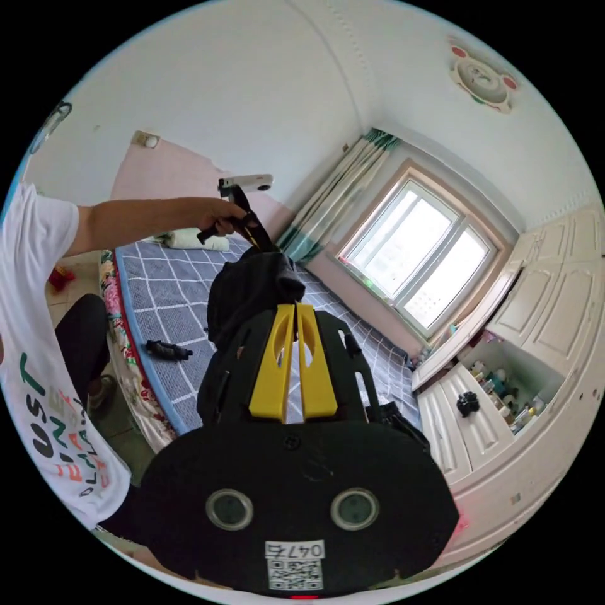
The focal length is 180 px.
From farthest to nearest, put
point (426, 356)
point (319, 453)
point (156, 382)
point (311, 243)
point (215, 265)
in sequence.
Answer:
1. point (311, 243)
2. point (426, 356)
3. point (215, 265)
4. point (156, 382)
5. point (319, 453)

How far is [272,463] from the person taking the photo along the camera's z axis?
0.126 ft

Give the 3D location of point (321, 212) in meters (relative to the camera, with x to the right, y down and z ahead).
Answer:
(0.189, -1.072, 1.837)

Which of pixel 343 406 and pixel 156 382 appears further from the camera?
pixel 156 382

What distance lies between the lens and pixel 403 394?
1229 mm

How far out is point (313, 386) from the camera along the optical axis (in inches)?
2.68

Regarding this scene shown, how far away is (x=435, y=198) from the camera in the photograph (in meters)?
1.646

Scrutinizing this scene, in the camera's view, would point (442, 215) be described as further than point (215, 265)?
Yes

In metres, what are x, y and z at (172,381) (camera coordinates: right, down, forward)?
(-0.400, 0.225, 0.418)

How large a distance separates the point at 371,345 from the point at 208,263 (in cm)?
161.5

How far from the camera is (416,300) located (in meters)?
1.885

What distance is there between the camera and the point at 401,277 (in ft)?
6.579

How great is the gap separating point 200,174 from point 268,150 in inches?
24.87

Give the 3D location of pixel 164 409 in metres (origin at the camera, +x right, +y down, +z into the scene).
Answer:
(-0.385, 0.281, 0.346)

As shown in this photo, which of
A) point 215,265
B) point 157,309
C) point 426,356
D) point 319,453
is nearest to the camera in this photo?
point 319,453

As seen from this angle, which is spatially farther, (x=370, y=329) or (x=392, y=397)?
(x=370, y=329)

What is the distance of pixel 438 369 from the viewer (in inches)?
47.53

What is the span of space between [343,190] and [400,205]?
81.8cm

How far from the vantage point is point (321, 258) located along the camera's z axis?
7.091ft

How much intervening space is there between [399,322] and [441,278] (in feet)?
2.509

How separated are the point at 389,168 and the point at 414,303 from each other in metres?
1.707

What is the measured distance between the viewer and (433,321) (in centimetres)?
182.1

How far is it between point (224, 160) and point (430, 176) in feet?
7.301
